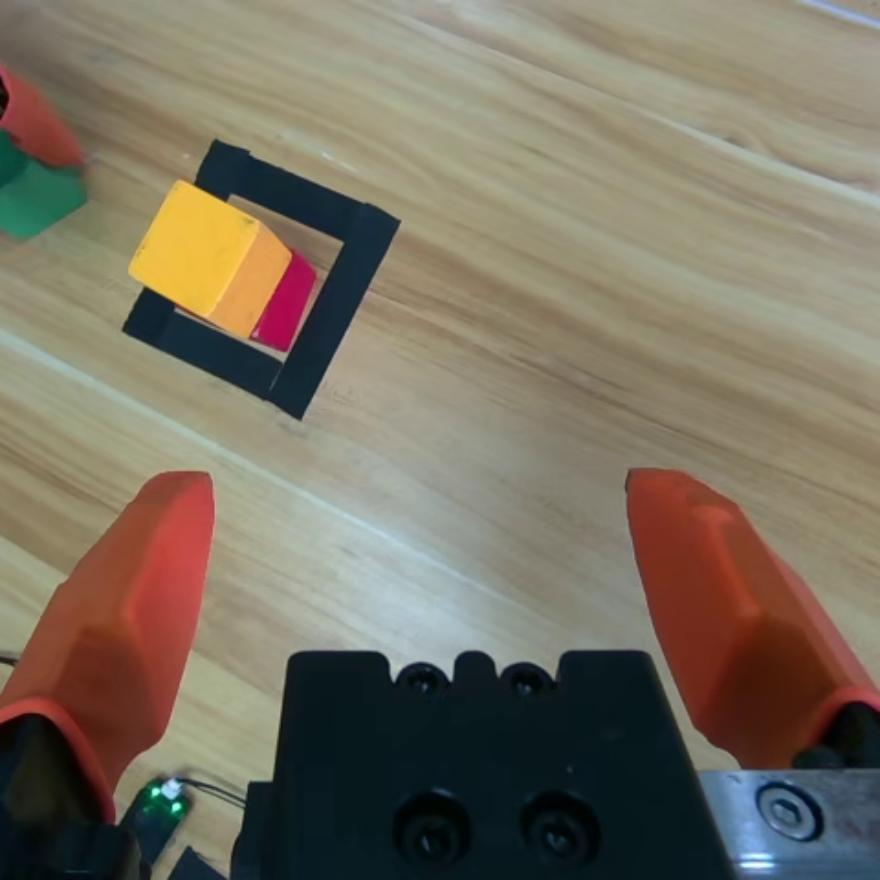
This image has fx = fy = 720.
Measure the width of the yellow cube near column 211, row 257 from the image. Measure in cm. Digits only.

5.1

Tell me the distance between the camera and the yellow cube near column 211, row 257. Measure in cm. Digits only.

25.7

